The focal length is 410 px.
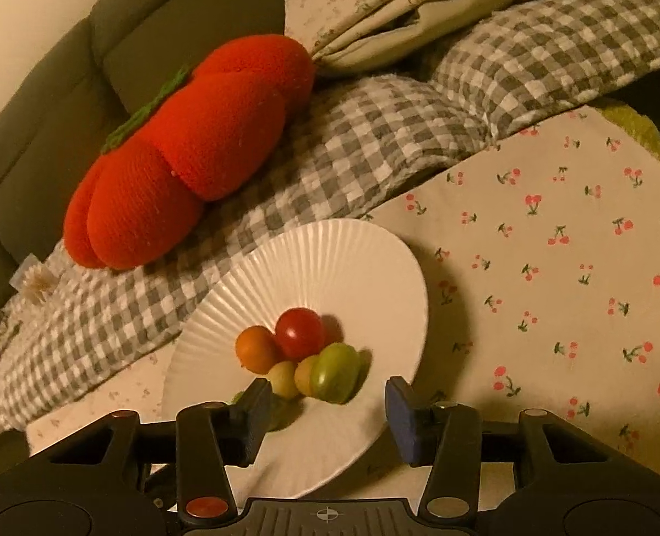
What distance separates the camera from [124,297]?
41.6 cm

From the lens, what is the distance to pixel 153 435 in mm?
81

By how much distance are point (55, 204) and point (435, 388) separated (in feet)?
3.285

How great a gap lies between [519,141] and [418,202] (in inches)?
3.68

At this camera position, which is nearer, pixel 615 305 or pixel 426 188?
pixel 615 305

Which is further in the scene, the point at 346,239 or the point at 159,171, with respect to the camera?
the point at 159,171

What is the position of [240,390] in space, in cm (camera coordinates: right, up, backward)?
(-6.7, -9.1, -29.3)

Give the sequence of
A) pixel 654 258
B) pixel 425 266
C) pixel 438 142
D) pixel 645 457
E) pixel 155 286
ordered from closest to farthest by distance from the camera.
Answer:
pixel 645 457 < pixel 654 258 < pixel 425 266 < pixel 438 142 < pixel 155 286

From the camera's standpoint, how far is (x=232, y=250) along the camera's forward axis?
0.375m

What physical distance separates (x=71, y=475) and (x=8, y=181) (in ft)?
3.839

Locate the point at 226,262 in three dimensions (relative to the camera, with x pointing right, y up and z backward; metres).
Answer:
(-0.096, 0.005, -0.374)

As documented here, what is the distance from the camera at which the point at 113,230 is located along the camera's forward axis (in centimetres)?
35.0

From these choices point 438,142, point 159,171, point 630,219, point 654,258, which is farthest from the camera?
point 159,171

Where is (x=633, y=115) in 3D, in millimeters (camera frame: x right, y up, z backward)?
(268, 139, -273)

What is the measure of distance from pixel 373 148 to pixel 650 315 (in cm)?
25.5

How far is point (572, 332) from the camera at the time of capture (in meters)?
0.193

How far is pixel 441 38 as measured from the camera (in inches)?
17.08

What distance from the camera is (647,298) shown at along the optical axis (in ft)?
0.570

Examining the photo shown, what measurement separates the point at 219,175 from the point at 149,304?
158 millimetres

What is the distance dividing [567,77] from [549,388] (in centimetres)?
26.4

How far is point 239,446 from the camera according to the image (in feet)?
0.302

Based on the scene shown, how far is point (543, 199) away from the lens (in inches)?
9.96

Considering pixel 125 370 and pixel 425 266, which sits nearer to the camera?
pixel 425 266
